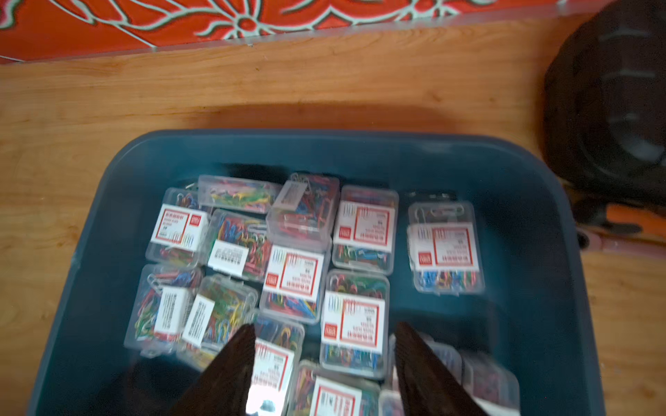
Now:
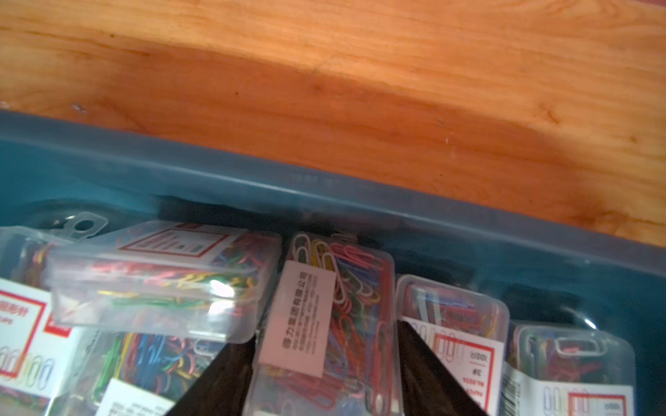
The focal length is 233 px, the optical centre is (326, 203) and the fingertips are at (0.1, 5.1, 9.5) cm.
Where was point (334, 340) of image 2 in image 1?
[304, 204]
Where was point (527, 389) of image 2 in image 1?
[411, 229]
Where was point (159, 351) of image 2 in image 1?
[233, 232]
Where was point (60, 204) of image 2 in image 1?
[188, 181]
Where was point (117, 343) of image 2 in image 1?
[216, 230]
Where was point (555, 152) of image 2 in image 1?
[439, 117]
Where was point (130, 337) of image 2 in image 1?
[221, 228]
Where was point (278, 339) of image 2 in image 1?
[279, 201]
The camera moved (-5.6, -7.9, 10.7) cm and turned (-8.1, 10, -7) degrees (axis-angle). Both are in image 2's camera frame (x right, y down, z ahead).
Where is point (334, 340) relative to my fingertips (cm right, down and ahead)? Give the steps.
In image 1: (304, 204)
Lens distortion: small
With the camera's turn undone = (304, 204) rotated by (8.1, -10, 7) degrees = (264, 165)
Shift in y = 165 - 340 = -175 px
Pixels from centre = 165 - 203 = -38 px
Depth = (focal length · move down - pixels from centre · move ahead) / shift = (233 · (-7.9) - (-38) · 10.7) / (-175) = (-1840.7 - (-406.6)) / (-175) = -1434.1 / (-175) = 8.2 cm
Right of the camera ≈ 0.3 cm
Down from the camera ≈ 4.5 cm
Offset = (right, down, depth) - fingertips = (0.3, 4.5, 8.2) - (0.1, 5.1, 9.5) = (0.2, -0.6, -1.3) cm
Would the fingertips close on that exact spot? maybe
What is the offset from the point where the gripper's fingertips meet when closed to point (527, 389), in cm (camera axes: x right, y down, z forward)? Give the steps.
In image 1: (411, 229)
Lens distortion: small
With the camera's turn undone = (411, 229) rotated by (8.1, -10, 7) degrees = (365, 203)
Shift in y = 203 - 389 = -186 px
Pixels from centre = 203 - 203 = 0 px
Depth = (focal length · move down - pixels from centre · move ahead) / shift = (233 · (-7.9) - 0 · 10.7) / (-186) = (-1840.7 - 0) / (-186) = -1840.7 / (-186) = 9.9 cm
Right of the camera ≈ 8.6 cm
Down from the camera ≈ 7.4 cm
Offset = (right, down, depth) - fingertips = (8.6, 7.4, 9.9) - (0.1, 5.1, 9.5) = (8.5, 2.3, 0.4) cm
Would the fingertips close on that exact spot? no
